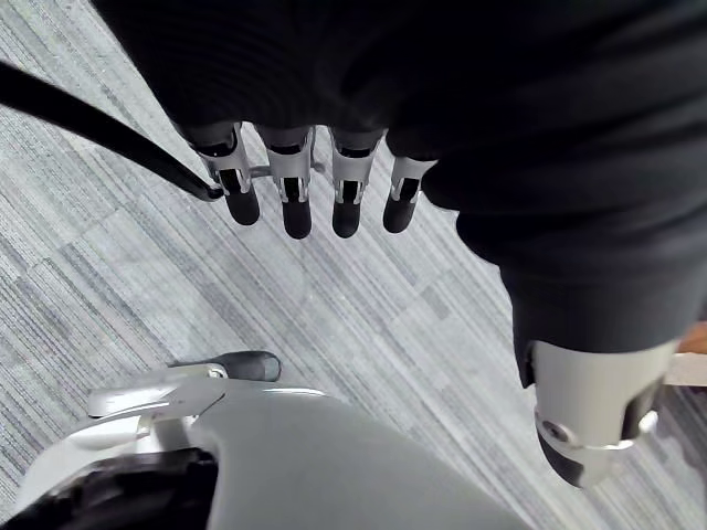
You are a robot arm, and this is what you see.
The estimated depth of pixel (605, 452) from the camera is 82 mm.
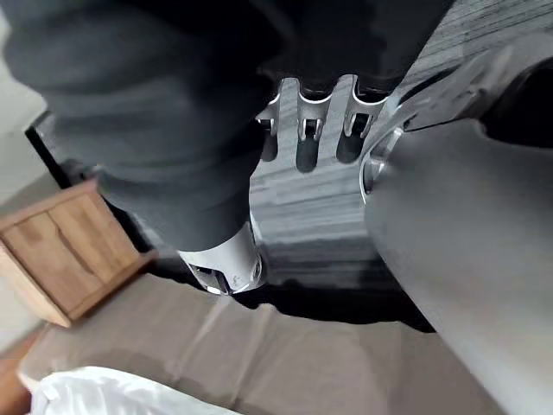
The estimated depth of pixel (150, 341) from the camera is 685 mm.
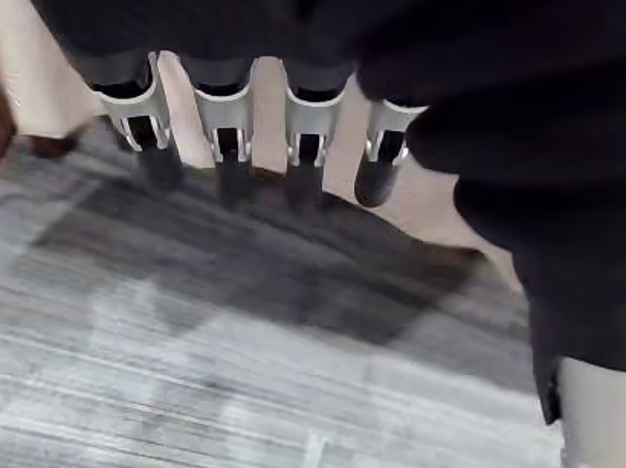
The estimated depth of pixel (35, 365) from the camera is 487 mm.
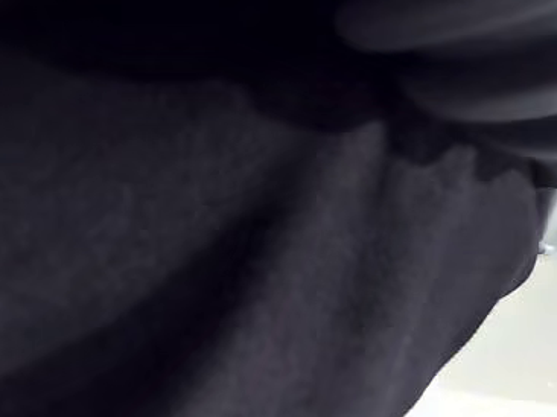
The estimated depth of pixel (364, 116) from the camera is 70 mm.
